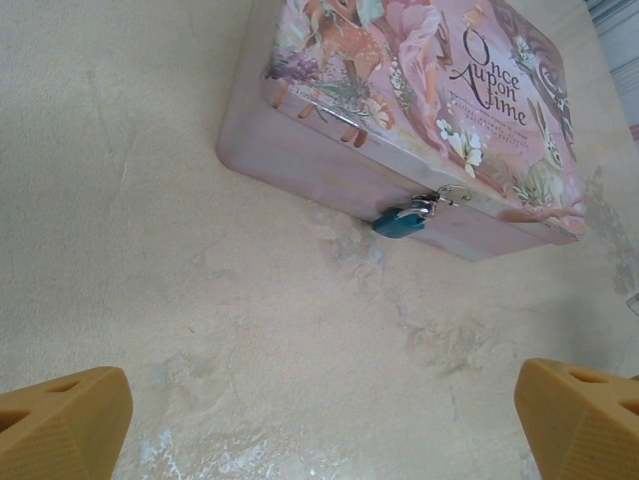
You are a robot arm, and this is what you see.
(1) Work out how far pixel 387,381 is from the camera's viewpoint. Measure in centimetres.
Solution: Approx. 26 centimetres
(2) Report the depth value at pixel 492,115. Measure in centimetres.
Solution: Approx. 25 centimetres
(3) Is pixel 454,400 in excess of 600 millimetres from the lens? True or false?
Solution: False
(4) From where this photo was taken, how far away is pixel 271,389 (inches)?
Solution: Approx. 8 inches
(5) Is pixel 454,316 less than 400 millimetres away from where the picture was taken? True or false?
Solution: True
